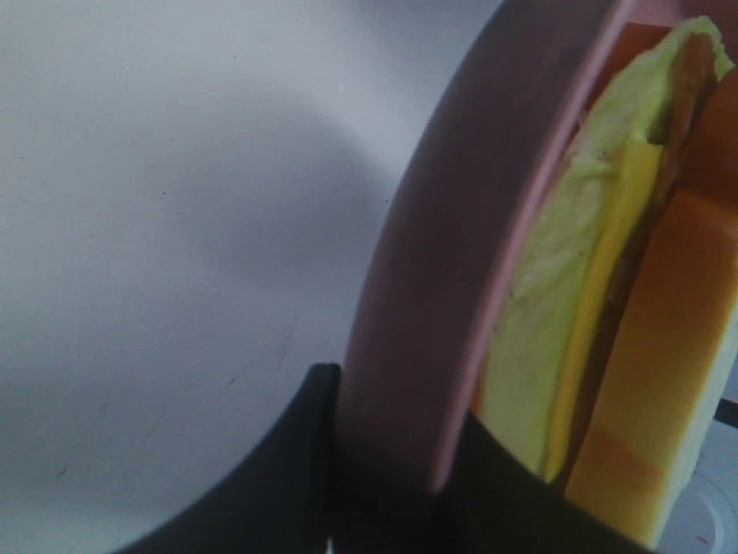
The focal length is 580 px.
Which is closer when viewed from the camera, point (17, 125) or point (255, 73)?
point (17, 125)

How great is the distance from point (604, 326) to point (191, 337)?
0.20 m

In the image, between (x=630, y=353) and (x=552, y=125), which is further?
(x=630, y=353)

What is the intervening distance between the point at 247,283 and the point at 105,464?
0.336ft

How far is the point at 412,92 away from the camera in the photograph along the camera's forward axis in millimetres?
348

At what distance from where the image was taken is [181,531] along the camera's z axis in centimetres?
6.3

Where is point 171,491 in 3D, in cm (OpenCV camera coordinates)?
(-9.8, 11.8, 29.0)

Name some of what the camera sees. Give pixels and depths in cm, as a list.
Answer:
- sandwich (622, 289): 12.9 cm

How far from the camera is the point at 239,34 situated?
25.8 cm

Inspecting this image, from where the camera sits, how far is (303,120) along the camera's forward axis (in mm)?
295

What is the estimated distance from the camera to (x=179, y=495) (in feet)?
0.96

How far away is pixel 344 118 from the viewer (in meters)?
0.31

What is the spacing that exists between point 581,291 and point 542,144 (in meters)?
0.07

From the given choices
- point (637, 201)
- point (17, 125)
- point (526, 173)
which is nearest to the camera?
point (526, 173)

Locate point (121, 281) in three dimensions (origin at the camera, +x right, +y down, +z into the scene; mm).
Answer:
(-105, 11, 246)

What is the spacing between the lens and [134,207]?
0.24 meters

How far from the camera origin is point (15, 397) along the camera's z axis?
22.6 centimetres

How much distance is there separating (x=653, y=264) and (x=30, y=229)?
0.21 m
